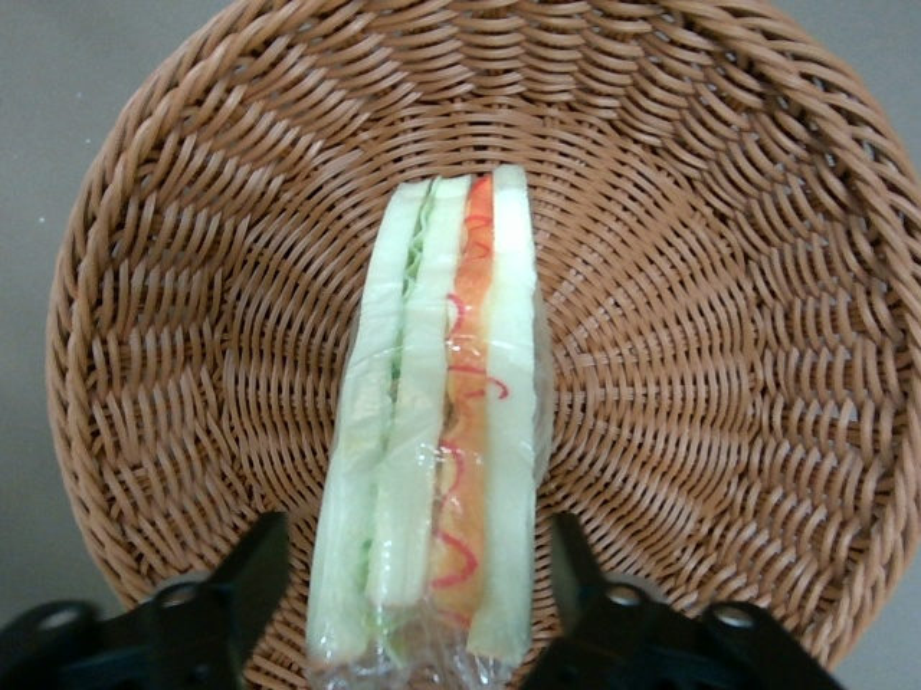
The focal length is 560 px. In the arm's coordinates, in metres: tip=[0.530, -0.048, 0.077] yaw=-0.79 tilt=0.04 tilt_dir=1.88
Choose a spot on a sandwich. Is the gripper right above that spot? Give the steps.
Sandwich: at (432, 433)
Going straight down, the gripper lands at: (422, 531)
Offset right in the picture ≈ 0.005 m
Offset up in the picture ≈ 0.037 m
Picture right, in the arm's axes = (cos(yaw), sin(yaw)) = (cos(-0.79), sin(-0.79)) = (0.704, -0.710)
Picture up, in the arm's axes = (-sin(yaw), cos(yaw)) = (0.710, 0.704)
Move = offset right × picture right + offset up × picture up = 0.005 × (0.704, -0.710) + 0.037 × (0.710, 0.704) = (0.030, 0.022) m
Target = tip + move = (0.530, -0.048) + (0.030, 0.022) = (0.560, -0.026) m
Distance to move = √(0.030² + 0.022²) = 0.037 m
Lined up (within 0.02 m)? 0.037 ≥ 0.02, so no
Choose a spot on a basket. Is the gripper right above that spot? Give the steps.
Basket: at (749, 288)
Going straight down, the gripper lands at: (422, 531)
Offset right in the picture ≈ 0.118 m
Offset up in the picture ≈ 0.068 m
Picture right, in the arm's axes = (cos(yaw), sin(yaw)) = (cos(-0.79), sin(-0.79)) = (0.704, -0.710)
Picture up, in the arm's axes = (-sin(yaw), cos(yaw)) = (0.710, 0.704)
Move = offset right × picture right + offset up × picture up = 0.118 × (0.704, -0.710) + 0.068 × (0.710, 0.704) = (0.131, -0.036) m
Target = tip + move = (0.530, -0.048) + (0.131, -0.036) = (0.661, -0.084) m
Distance to move = √(0.131² + (-0.036)²) = 0.136 m
Lined up (within 0.02 m)? 0.136 ≥ 0.02, so no
